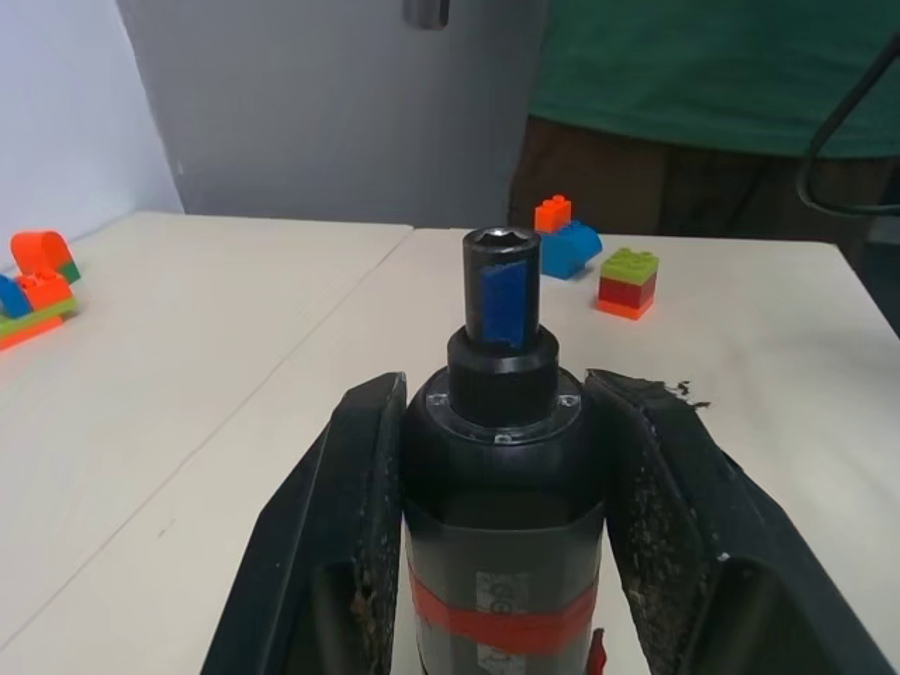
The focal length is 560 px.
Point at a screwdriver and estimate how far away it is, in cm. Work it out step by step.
Pixel: (502, 466)
Opposite edges: (405, 455), (601, 450)
Span in the image = √((601 − 405)² + (455 − 450)²) = 196 px
Actual span ≈ 2.9 cm
Distance = focal length × actual span ÷ span in the image = 560 × 2.9 ÷ 196 = 8.3 cm
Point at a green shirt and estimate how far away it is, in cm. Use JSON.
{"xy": [710, 72], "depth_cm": 49.2}
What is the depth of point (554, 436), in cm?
7.9
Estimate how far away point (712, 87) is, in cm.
49.9
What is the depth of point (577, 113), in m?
0.555
